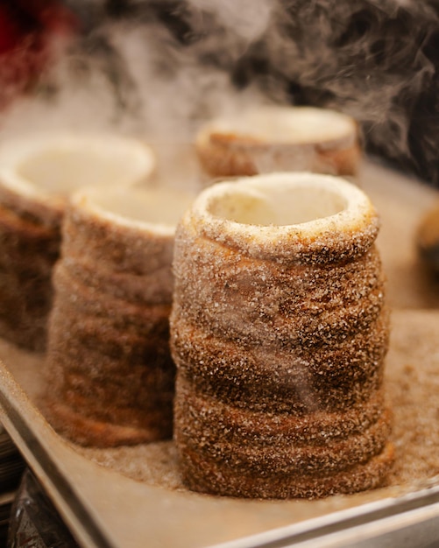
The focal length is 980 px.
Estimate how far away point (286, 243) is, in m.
0.33
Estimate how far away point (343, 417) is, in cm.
34.7
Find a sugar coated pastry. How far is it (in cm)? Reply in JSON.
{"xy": [281, 340], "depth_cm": 33.3}
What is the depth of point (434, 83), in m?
0.42
